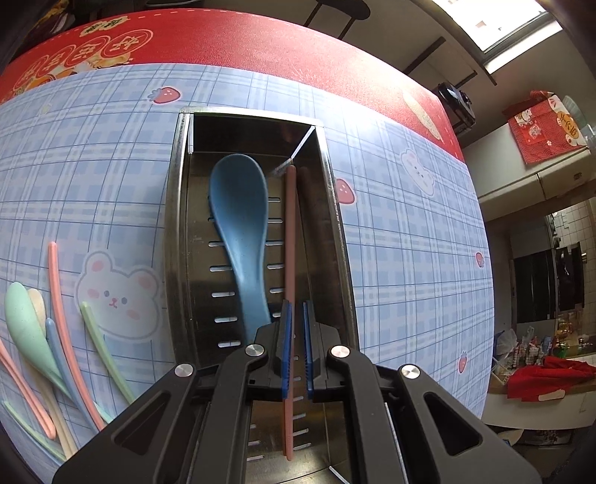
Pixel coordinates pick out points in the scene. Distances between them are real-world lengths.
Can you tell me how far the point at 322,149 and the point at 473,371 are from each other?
0.355m

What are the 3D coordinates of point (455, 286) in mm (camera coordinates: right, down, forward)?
(193, 47, 228)

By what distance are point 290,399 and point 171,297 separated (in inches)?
4.10

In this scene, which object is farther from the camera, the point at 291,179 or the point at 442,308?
the point at 442,308

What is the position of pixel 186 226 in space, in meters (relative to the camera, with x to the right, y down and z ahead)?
(-0.069, -0.013, 0.132)

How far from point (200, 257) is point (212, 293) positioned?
0.024 m

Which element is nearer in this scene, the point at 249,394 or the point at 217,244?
the point at 249,394

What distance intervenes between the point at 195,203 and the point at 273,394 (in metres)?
0.121

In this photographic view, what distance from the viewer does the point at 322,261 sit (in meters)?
0.139

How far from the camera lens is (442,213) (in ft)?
0.808

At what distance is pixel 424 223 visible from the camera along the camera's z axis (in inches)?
8.82

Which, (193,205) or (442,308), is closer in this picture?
(193,205)

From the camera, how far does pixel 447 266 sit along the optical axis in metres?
0.228

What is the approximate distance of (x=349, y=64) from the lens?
0.259 m

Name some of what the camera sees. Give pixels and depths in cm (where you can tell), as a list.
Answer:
- mint-green spoon (26, 331)
- dusty-blue plastic spoon (238, 223): 14.0 cm
- blue plaid table (410, 261): 20.2 cm
- slim pink chopstick (289, 261): 15.4 cm

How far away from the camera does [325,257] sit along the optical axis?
5.33 inches

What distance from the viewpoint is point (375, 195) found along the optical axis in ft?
0.663

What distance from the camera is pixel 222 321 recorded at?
13.0cm
